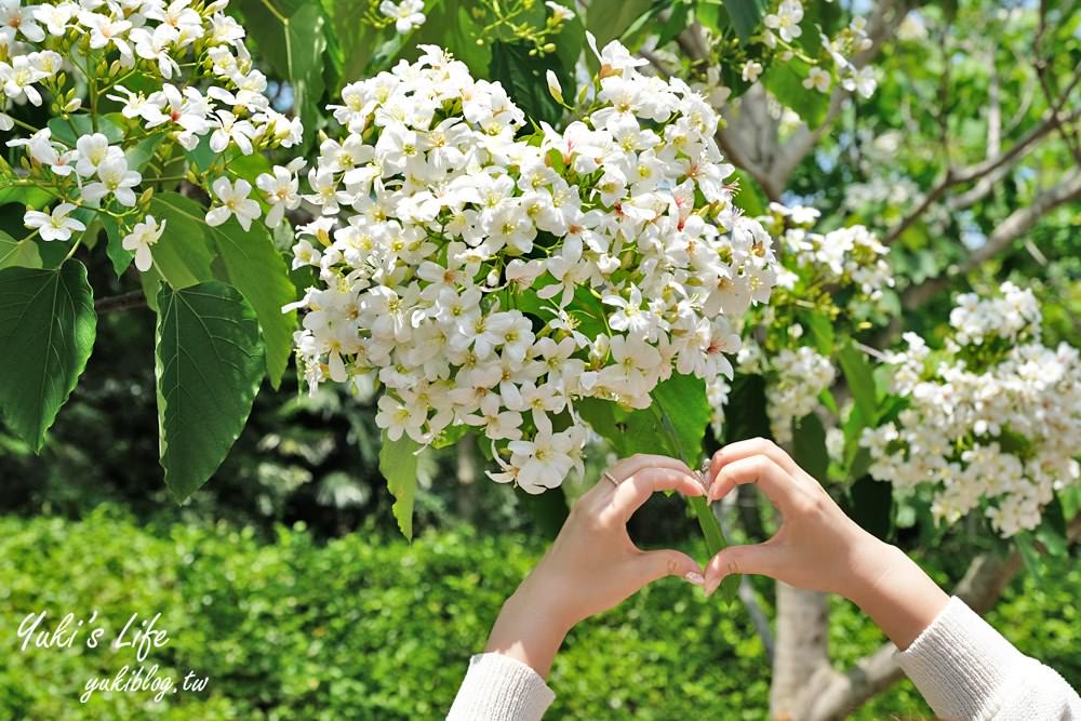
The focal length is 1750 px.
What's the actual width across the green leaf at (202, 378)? 6.2 cm
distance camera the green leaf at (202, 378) 103.4 cm
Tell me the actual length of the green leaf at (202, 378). 13.0 cm
